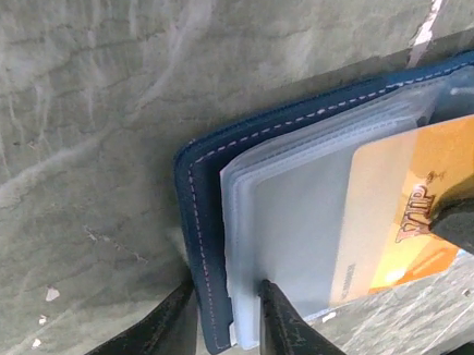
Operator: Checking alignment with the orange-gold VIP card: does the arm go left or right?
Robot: right
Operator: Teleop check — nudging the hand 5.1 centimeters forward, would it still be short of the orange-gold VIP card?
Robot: no
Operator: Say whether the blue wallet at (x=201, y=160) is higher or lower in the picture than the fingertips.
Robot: higher
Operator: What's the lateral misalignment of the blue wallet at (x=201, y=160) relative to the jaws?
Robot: left: 0.5 centimeters
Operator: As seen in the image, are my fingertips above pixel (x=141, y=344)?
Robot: yes
